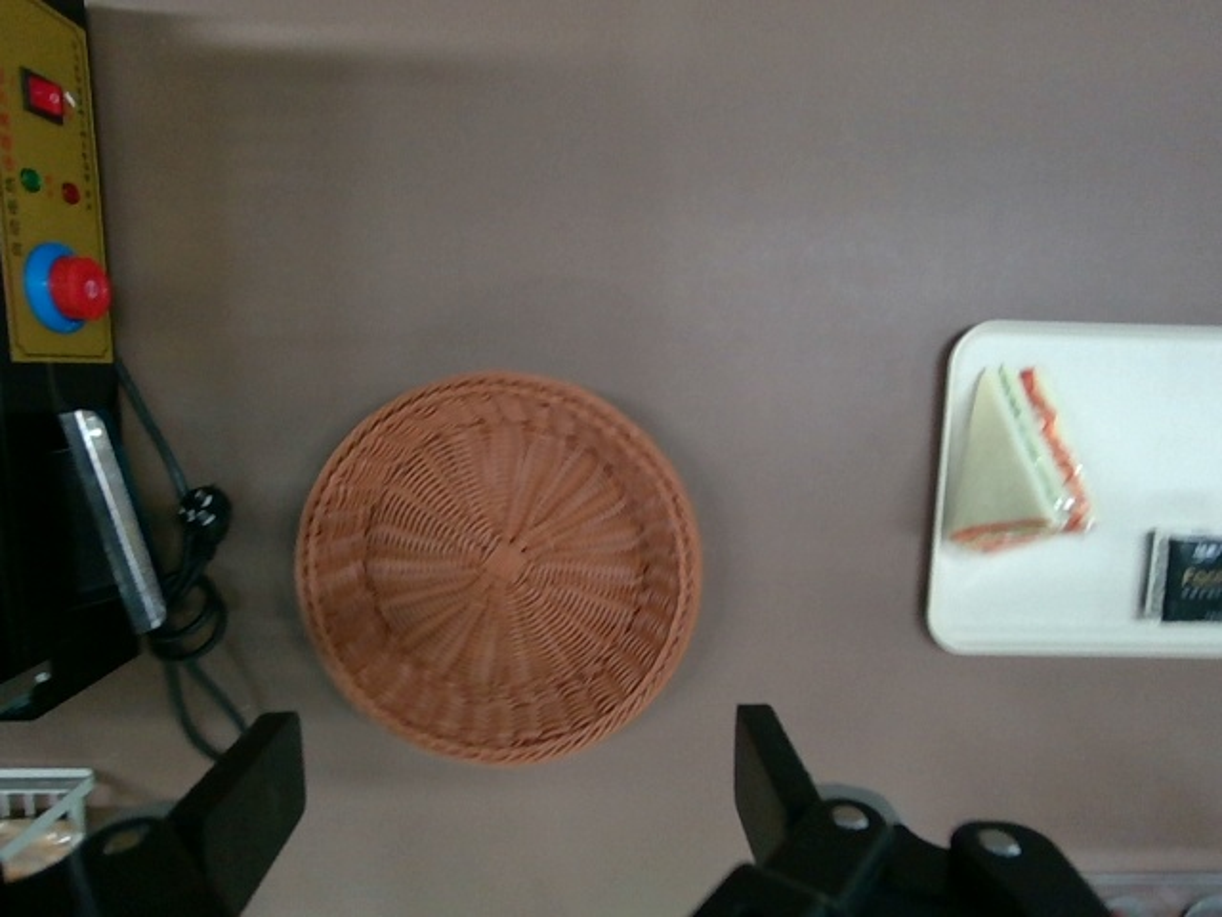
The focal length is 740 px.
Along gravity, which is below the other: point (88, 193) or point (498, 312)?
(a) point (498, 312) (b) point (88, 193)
a
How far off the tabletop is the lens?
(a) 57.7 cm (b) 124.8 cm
a
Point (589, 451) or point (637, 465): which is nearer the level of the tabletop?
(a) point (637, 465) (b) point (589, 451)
b
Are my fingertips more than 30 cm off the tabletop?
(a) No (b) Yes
b
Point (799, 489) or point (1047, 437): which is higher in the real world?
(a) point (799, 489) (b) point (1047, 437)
b
